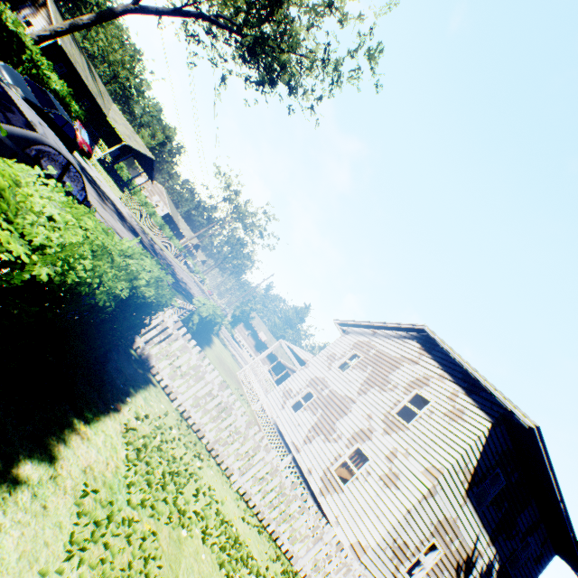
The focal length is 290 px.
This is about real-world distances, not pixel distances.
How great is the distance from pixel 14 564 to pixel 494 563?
1694cm

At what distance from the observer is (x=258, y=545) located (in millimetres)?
6223

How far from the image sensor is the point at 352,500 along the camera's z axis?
1051 cm

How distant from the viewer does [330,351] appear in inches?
737

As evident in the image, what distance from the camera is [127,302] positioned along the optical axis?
155 inches

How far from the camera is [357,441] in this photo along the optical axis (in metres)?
12.4

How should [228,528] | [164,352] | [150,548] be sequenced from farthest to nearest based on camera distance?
[164,352] → [228,528] → [150,548]

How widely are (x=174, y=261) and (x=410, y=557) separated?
4398cm

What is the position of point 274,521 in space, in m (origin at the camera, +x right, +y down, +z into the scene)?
(-0.37, 5.74, 7.14)

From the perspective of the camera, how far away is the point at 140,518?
3.71 meters

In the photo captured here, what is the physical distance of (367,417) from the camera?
13117 mm

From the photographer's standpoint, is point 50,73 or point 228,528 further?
point 50,73

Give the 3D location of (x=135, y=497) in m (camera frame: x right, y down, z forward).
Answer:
(-2.06, 2.80, 3.89)

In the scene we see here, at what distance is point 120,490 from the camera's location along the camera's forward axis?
3.72 m

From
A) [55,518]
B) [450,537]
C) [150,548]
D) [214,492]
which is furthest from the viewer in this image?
[450,537]

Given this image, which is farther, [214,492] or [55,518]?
[214,492]

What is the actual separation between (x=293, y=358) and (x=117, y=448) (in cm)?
2047

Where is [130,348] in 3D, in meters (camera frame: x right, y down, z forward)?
(-3.88, 1.45, 7.07)

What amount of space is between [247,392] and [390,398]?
1129 centimetres

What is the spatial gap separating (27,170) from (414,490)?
12.5 meters

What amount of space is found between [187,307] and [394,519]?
10.5m

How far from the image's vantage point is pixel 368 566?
9.16m

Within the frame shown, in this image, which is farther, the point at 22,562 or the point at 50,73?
the point at 50,73
